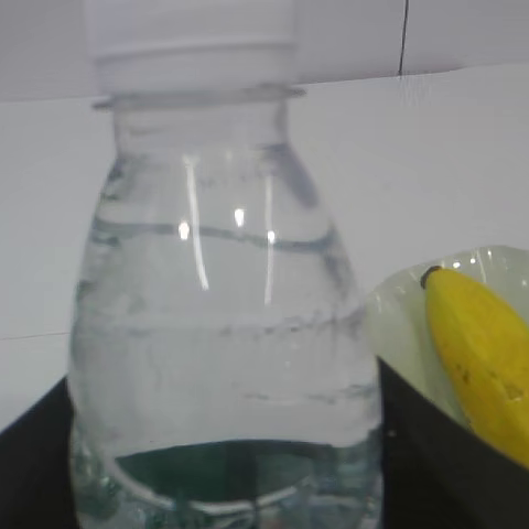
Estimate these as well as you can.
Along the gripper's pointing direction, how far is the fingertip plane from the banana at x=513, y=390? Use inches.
2.7
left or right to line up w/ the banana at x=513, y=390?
right
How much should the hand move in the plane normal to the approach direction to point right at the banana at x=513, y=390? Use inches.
4.1 right and 1.9 down
